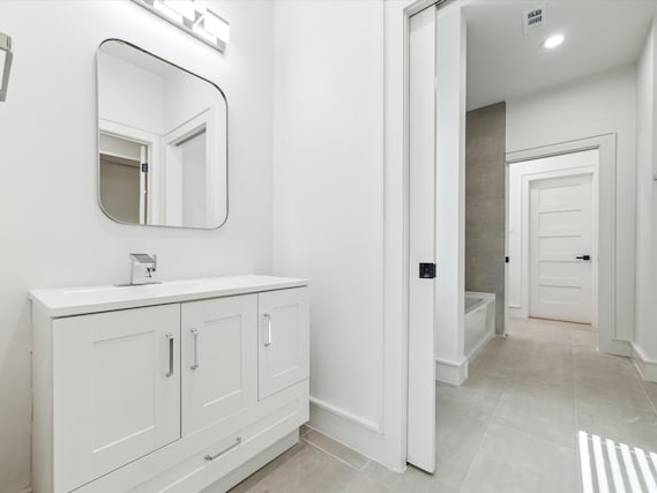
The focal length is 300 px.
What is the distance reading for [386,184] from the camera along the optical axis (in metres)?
1.39

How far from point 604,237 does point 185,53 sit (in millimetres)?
3746

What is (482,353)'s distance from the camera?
2.87 meters

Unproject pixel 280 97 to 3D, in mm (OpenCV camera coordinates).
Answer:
(-300, -928, 1876)

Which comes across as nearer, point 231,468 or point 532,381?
point 231,468

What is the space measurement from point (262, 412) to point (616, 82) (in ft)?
13.7

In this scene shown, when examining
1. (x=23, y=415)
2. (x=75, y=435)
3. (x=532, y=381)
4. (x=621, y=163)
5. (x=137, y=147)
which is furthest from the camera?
(x=621, y=163)

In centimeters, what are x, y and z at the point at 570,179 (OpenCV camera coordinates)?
(343, -95, 421)

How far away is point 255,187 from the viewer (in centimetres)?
180

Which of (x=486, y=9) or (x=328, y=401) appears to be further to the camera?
(x=486, y=9)

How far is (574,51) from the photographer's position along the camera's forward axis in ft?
8.86

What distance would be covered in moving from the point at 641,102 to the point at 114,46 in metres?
3.91

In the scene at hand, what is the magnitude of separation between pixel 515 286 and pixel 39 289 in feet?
17.3

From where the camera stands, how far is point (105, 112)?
124 cm

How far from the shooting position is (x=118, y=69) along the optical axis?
1276mm

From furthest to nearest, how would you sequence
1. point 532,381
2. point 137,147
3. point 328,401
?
point 532,381 > point 328,401 > point 137,147

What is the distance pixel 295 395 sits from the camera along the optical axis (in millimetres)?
1411

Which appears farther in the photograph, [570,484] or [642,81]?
[642,81]

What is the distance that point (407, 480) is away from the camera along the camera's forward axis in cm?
127

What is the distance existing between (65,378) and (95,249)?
584 mm

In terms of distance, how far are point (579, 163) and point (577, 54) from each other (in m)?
1.83

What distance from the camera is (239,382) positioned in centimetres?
118

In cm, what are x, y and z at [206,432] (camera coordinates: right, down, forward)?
(-43, 66, 108)
